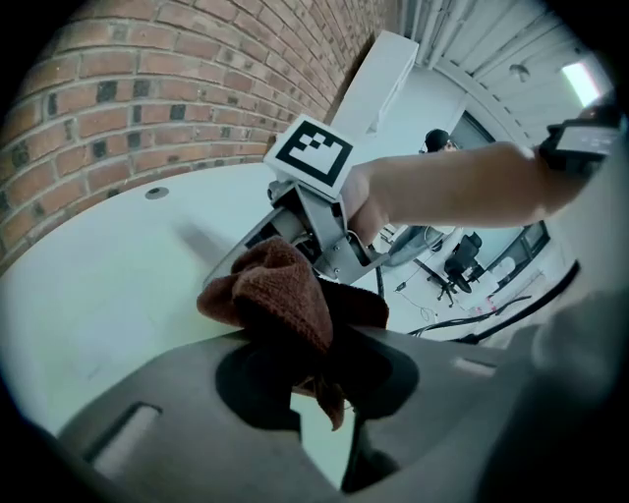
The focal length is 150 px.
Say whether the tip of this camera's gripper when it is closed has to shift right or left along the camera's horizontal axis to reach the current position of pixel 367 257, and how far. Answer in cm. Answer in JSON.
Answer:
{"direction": "right", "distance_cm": 4.8}

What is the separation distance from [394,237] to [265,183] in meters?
1.058

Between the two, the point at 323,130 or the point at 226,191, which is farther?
the point at 226,191

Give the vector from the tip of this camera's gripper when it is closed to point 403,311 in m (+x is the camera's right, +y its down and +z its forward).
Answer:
(0.969, 0.648, 1.306)

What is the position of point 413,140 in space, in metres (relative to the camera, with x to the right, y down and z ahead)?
(1.339, -1.456, 1.530)

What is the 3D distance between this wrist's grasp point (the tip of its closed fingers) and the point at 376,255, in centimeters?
8.8

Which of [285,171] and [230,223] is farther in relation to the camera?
[230,223]

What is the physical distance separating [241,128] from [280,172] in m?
0.542

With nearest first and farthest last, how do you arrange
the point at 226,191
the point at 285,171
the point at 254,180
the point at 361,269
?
the point at 285,171, the point at 361,269, the point at 226,191, the point at 254,180

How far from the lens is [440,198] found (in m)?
0.114

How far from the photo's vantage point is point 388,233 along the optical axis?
3.745 ft

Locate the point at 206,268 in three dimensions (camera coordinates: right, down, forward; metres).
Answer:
(-0.162, 0.031, 0.195)

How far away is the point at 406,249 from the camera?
1336mm

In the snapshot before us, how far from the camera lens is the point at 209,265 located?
201 mm

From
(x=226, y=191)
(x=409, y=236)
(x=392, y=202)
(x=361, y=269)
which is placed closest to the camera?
(x=392, y=202)

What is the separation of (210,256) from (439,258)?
318.7 centimetres

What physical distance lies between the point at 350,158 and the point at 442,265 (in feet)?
10.511

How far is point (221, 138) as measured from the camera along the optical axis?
382 millimetres

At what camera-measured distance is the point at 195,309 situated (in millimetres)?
151

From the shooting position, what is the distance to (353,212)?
0.432 feet

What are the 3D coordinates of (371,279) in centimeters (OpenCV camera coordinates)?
(13.5, 7.4, 33.2)

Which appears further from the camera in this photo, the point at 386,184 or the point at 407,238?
the point at 407,238

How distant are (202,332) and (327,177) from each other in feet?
0.705

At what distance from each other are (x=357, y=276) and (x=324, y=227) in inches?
2.74

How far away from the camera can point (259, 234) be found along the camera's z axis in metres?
0.114

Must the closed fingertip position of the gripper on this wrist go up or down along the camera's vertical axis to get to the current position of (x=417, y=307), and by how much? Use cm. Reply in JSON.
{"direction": "down", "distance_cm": 68.6}

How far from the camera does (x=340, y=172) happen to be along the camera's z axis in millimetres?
112
